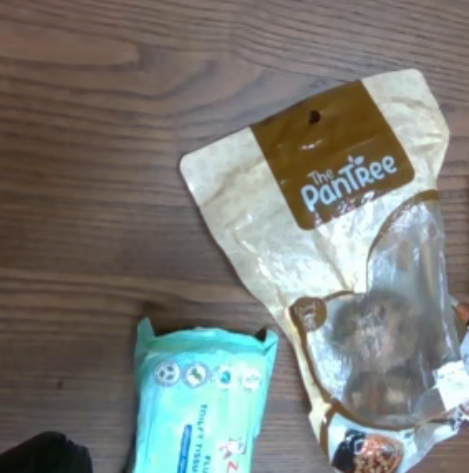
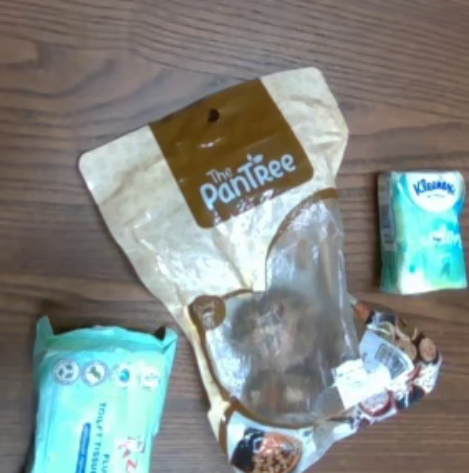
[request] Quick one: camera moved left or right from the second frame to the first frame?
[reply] left
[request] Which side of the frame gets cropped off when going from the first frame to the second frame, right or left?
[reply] left
